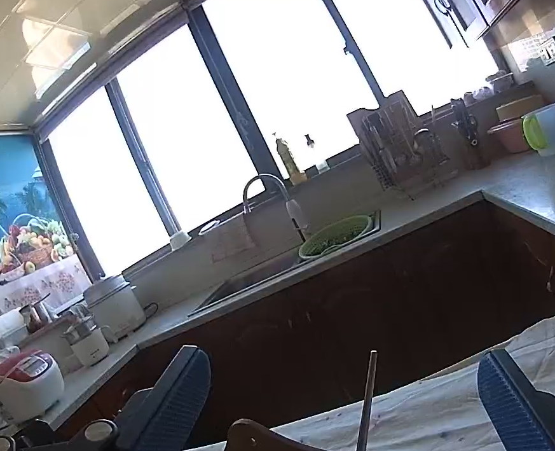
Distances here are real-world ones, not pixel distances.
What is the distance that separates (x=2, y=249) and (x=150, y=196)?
0.939 metres

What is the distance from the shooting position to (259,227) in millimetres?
1842

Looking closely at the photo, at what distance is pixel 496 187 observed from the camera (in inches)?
39.45

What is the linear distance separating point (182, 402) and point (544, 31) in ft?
5.333

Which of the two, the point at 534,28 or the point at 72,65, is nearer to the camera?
the point at 534,28

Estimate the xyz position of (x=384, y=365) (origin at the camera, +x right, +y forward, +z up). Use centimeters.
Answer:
(36.5, 126.5, -48.8)

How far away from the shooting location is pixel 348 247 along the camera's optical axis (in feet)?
4.039

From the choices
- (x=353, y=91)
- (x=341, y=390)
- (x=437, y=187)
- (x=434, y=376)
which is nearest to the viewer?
(x=434, y=376)

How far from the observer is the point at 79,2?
144.4 cm

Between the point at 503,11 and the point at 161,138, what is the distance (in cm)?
182.4

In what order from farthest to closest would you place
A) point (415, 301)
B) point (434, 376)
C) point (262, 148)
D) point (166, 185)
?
1. point (166, 185)
2. point (262, 148)
3. point (415, 301)
4. point (434, 376)

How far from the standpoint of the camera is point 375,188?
1.664 m

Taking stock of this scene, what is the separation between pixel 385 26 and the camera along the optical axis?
1727mm

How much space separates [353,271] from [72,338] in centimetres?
122.7

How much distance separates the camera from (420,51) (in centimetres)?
169.5

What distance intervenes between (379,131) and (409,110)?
200mm

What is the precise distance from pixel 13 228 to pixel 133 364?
3.831 ft

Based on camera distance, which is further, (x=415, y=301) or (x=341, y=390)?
(x=341, y=390)

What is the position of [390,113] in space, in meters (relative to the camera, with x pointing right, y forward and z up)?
(0.427, 1.441, 0.441)

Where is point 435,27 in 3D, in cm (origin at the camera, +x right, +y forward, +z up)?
(69.2, 153.5, 93.1)

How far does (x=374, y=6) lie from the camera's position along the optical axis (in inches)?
67.82

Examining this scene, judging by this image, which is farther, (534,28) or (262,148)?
(262,148)

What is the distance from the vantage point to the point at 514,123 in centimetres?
123.6
